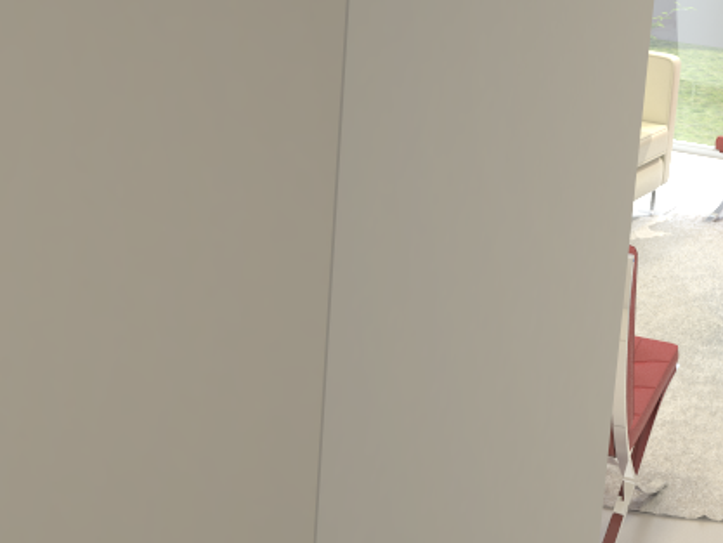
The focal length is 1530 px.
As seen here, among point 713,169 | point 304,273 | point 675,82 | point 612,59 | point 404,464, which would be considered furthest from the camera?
point 713,169

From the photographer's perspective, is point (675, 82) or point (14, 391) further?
point (675, 82)

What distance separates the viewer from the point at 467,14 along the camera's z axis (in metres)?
1.53

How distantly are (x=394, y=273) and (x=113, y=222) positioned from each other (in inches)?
10.9

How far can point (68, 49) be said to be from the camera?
1482 millimetres

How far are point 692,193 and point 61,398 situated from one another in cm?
615

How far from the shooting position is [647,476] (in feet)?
13.7

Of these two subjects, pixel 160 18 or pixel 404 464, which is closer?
pixel 160 18

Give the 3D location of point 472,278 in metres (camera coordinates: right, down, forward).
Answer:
(0.12, 0.01, 1.67)

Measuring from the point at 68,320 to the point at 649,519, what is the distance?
269 centimetres

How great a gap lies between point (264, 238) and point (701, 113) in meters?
7.12

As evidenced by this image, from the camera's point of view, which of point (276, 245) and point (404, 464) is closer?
point (276, 245)

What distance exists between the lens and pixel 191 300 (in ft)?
4.84

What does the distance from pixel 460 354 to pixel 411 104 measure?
0.34 metres

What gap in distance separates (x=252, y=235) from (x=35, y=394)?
1.10 ft

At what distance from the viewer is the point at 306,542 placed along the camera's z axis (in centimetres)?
147

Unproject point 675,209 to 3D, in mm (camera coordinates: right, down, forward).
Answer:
(1457, -290, 7088)

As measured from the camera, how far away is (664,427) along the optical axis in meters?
4.54

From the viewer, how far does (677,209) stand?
23.3 ft

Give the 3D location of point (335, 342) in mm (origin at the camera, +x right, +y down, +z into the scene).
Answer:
(-23, 64, 1421)

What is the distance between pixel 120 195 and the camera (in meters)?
1.49

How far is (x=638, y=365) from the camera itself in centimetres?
396

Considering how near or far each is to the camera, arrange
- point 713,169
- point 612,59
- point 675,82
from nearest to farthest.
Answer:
point 612,59 → point 675,82 → point 713,169
